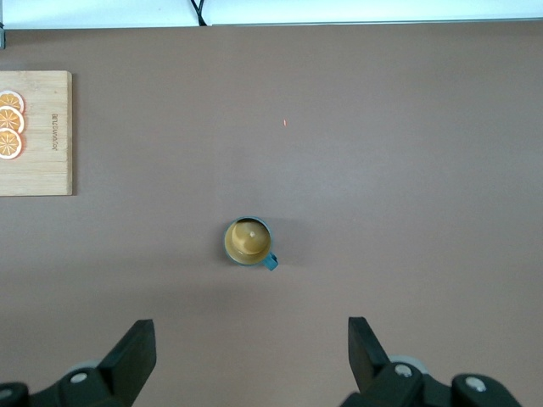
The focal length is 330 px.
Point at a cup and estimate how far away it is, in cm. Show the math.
Location: (248, 236)
Edges: (242, 217), (253, 265)
Size in pixels = sqrt((253 - 242)^2 + (265 - 217)^2) = 49 px
Real size: about 9.3 cm
Distance from the camera = focal length * real size / size in pixels = 330 * 9.3 / 49 = 62.6 cm
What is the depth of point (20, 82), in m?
0.62
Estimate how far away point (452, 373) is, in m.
0.63
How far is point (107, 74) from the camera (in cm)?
63.4
